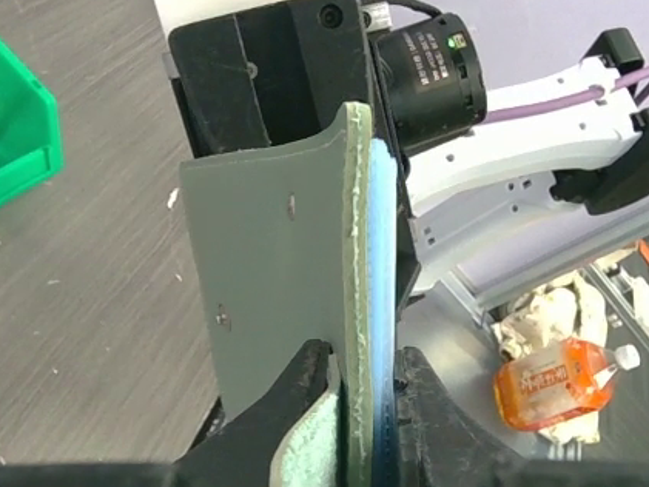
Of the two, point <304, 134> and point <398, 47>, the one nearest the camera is point <304, 134>.
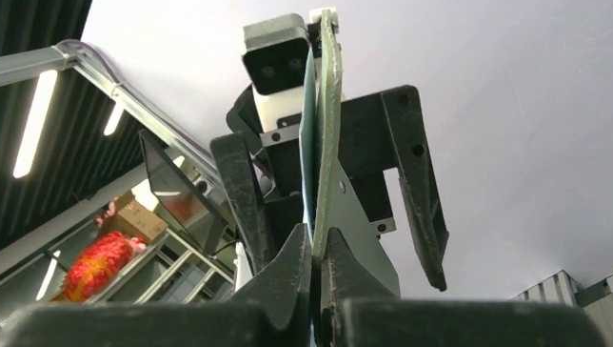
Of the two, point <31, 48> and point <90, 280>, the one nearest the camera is point <31, 48>.
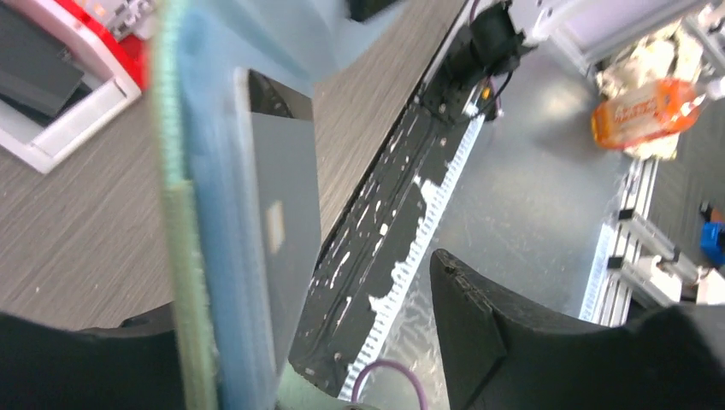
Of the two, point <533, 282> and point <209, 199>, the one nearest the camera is point <209, 199>.
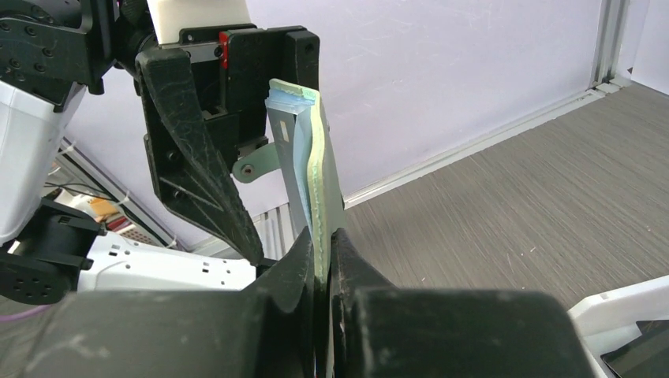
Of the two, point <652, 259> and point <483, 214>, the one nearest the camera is point <652, 259>.
